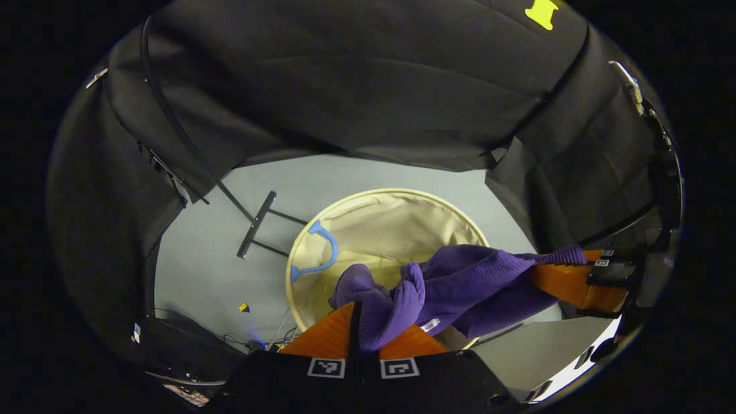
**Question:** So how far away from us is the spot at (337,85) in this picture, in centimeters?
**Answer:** 52.1 centimeters.

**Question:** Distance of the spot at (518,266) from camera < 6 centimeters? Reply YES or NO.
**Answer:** NO.

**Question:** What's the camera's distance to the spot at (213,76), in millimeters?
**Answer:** 392 millimeters.

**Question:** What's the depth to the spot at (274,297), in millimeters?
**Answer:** 577 millimeters.

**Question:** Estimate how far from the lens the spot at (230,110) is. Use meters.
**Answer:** 0.536 meters.

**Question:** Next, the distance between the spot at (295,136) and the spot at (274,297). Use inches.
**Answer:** 24.6 inches.

